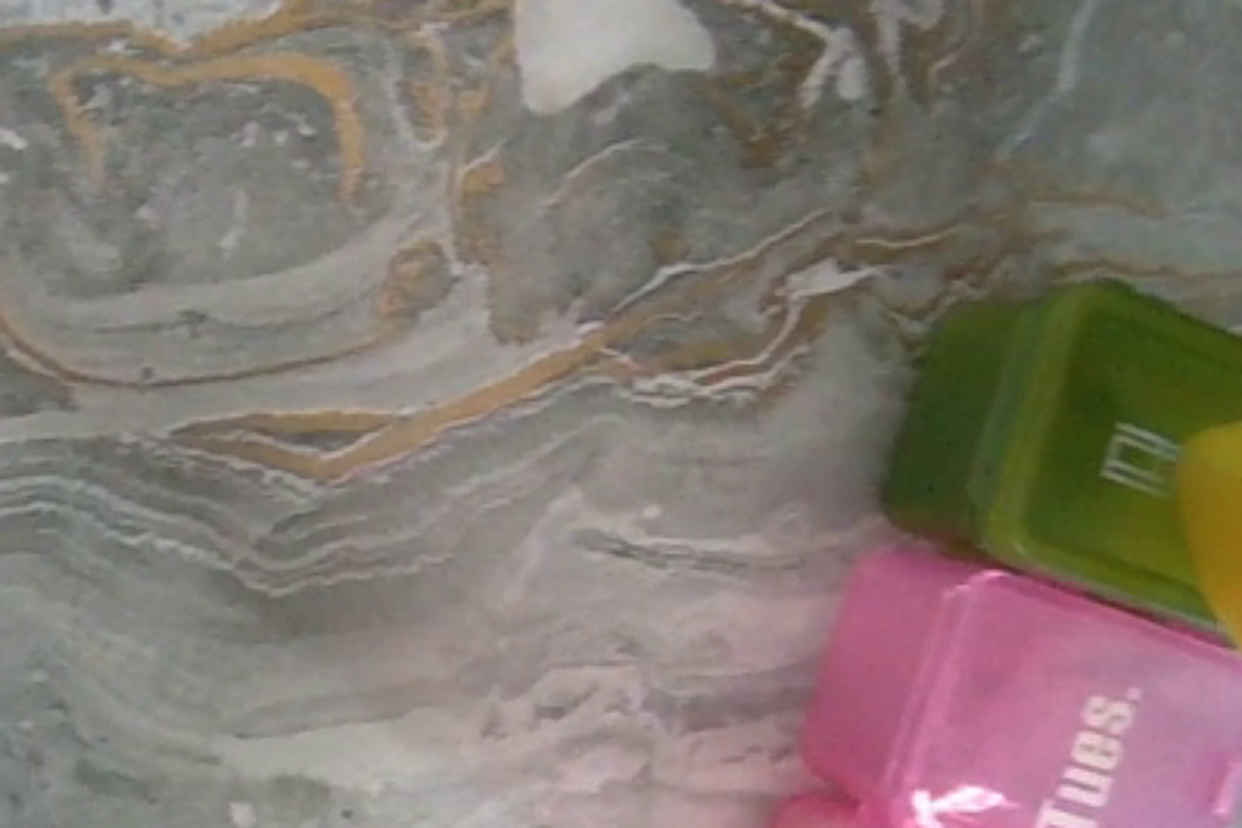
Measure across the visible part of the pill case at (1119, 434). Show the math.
True size ~ 2.9 cm
Edges: (1070, 585), (1163, 304)
Apparent size = sqrt((1163 - 1070)**2 + (585 - 304)**2) = 296 px
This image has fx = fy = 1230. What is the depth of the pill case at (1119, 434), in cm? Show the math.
Depth = focal length * true size / apparent size = 1230 * 2.9 / 296 = 12.1 cm
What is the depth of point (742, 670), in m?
0.14
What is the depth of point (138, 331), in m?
0.12
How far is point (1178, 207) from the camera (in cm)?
14.4
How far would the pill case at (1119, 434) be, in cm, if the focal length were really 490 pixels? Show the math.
Depth = focal length * true size / apparent size = 490 * 2.9 / 296 = 4.8 cm
